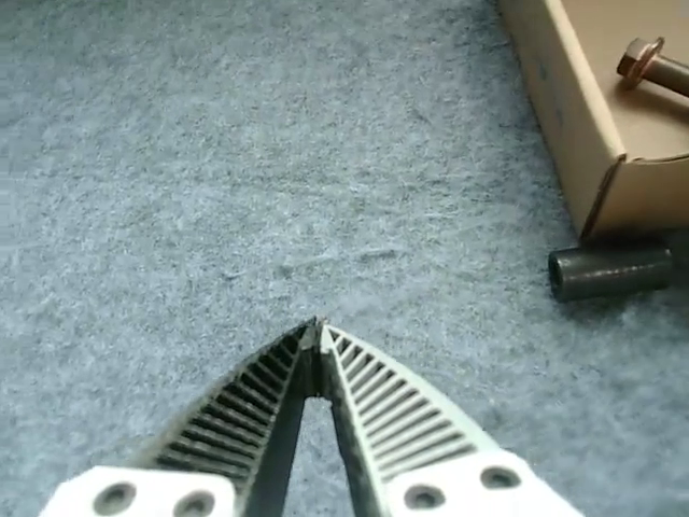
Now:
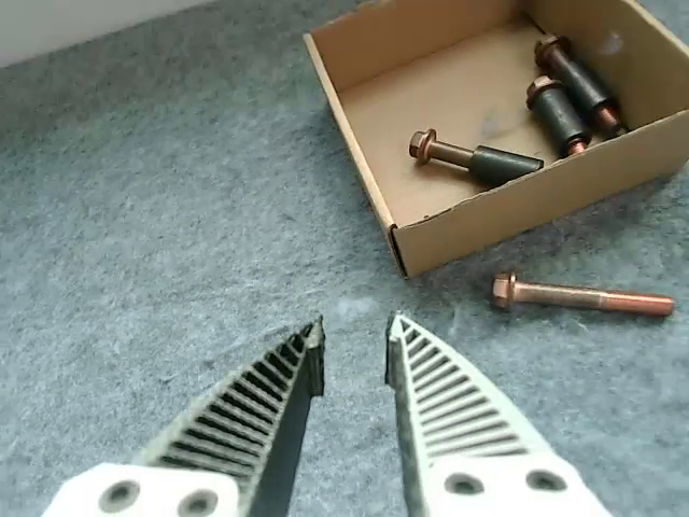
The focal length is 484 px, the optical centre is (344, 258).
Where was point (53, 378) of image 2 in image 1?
[103, 239]
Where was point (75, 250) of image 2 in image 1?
[155, 102]
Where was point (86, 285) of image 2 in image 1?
[159, 145]
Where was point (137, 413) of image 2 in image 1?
[189, 305]
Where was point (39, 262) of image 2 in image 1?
[113, 106]
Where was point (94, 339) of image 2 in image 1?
[156, 208]
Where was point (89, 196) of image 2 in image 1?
[181, 44]
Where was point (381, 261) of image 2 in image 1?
[539, 199]
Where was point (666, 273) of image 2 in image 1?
out of view
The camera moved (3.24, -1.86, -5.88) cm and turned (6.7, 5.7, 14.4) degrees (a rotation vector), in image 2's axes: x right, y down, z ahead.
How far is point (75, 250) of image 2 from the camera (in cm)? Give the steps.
Same point in image 1: (155, 102)
Lens distortion: small
Without the rotation = (155, 102) rotated by (-6.7, -5.7, -14.4) degrees = (76, 214)
Shift in y = 214 − 250 = -36 px
Pixels from centre = 214 − 258 = -44 px
Depth = (focal length × move down − pixels from centre × move ahead) ÷ shift = (484 × (-1.86) − (-44) × (-5.88)) ÷ (-36) = (-900.24 − 258.72) ÷ (-36) = -1158.96 ÷ (-36) = 32.2 cm
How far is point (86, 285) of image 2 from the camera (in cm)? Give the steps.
Same point in image 1: (159, 145)
Lens distortion: small
Without the rotation = (159, 145) rotated by (-6.7, -5.7, -14.4) degrees = (89, 256)
Shift in y = 256 − 285 = -29 px
Pixels from centre = 256 − 258 = -2 px
Depth = (focal length × move down − pixels from centre × move ahead) ÷ shift = (484 × (-1.86) − (-2) × (-5.88)) ÷ (-29) = (-900.24 − 11.76) ÷ (-29) = -912 ÷ (-29) = 31.4 cm
